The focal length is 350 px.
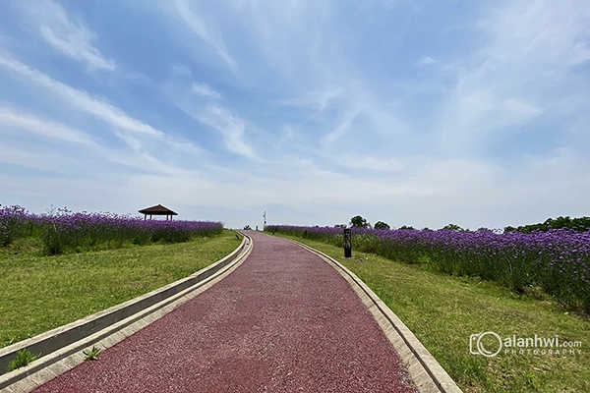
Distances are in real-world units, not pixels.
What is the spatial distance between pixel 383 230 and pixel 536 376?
17915 mm

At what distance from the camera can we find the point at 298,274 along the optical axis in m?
9.90

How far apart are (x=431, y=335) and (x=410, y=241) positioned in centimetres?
1098

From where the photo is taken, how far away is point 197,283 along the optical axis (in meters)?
7.96

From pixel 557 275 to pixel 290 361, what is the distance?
6772 millimetres

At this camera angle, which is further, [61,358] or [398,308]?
[398,308]

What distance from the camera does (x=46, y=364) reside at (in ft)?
11.2

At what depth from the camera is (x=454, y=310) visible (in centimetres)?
614

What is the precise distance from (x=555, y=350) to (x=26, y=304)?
7.52 meters

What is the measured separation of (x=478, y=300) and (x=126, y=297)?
6942mm

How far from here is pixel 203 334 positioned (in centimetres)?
474

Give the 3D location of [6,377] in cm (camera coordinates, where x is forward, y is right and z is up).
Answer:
(304, -254, -160)

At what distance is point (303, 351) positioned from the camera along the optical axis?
4.19 metres

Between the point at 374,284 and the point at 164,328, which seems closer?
the point at 164,328

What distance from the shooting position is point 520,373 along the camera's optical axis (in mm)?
3594

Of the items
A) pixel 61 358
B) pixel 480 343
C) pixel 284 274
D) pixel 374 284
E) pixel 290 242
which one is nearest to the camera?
pixel 61 358

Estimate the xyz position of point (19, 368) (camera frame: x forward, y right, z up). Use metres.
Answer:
(3.21, -2.56, -1.60)

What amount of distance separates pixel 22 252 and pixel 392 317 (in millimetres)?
13181

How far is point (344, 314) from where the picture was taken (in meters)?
5.85

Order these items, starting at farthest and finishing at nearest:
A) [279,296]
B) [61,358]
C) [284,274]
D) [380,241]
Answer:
[380,241] > [284,274] > [279,296] > [61,358]

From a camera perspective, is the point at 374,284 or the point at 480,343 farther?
the point at 374,284

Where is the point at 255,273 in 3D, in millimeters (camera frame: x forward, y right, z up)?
(9961, -1150, -2228)

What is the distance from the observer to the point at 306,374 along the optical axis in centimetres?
355
